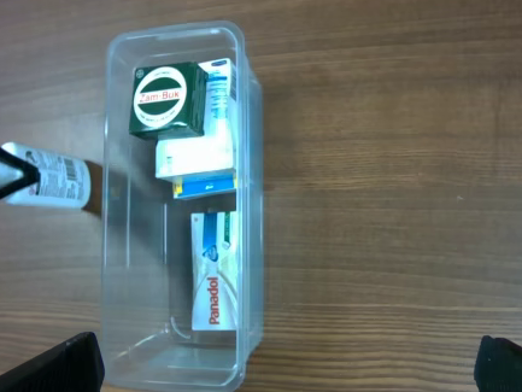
Question: The distance from the gripper fingertips to the container near [164, 357] is what? Measure in mm. Roughly is fine.
Answer: approximately 342 mm

Question: The distance from the gripper fingertips to the small white bottle near [63, 188] is what? Measure in mm. Roughly is fine.
Answer: approximately 418 mm

Question: The distance from the gripper fingertips to the green Zam-Buk box near [170, 85] is what? Measure in mm. Roughly is fine.
Answer: approximately 309 mm

